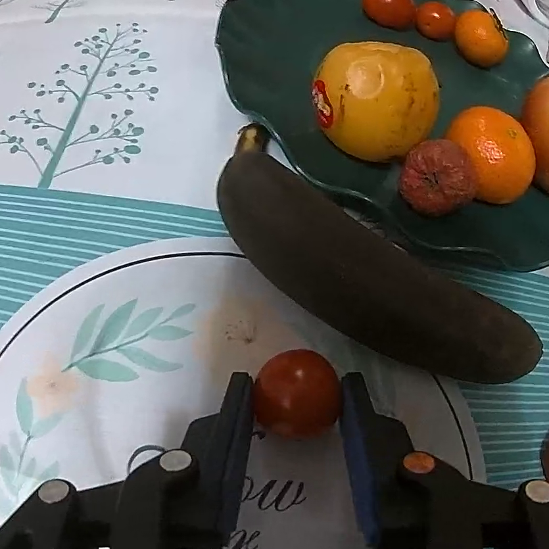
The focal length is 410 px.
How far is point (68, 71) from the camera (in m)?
0.175
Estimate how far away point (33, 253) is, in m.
0.136
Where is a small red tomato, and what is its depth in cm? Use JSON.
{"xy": [295, 394], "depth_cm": 11.0}
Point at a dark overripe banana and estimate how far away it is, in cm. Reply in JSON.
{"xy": [371, 286], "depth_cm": 12.4}
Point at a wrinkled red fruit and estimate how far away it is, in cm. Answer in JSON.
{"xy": [436, 177], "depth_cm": 14.3}
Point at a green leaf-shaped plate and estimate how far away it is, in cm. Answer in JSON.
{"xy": [265, 29], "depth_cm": 18.3}
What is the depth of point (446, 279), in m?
0.130
